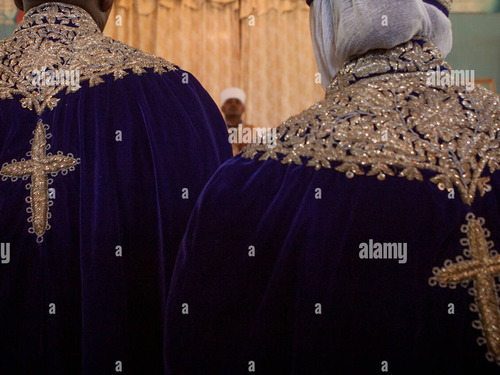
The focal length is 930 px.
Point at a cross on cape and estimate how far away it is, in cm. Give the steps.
Pixel: (482, 283)
Edges: (469, 213), (498, 363)
Span in the image = √((498 - 469)² + (363 - 213)²) = 153 px
True span ≈ 19.2 cm
Depth = focal length × true span / span in the image = 930 × 19.2 / 153 = 116.7 cm
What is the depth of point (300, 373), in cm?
119.4
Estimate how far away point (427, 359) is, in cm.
117.9
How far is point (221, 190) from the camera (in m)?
1.202
